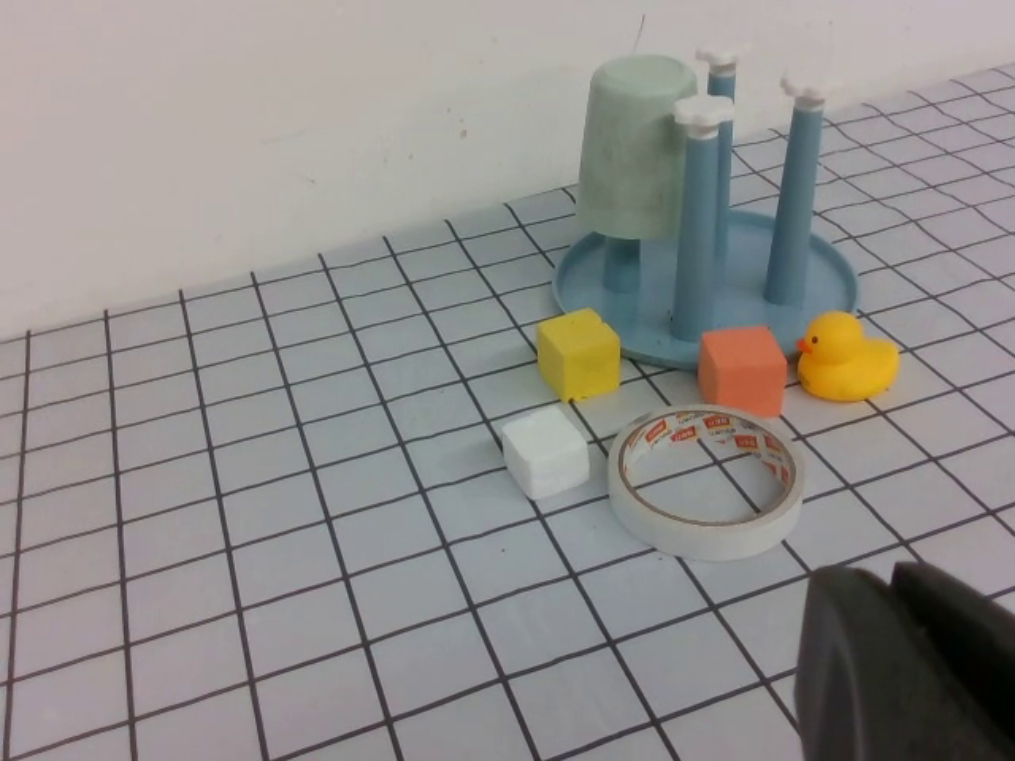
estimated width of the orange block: 0.042 m
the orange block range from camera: 0.456 m
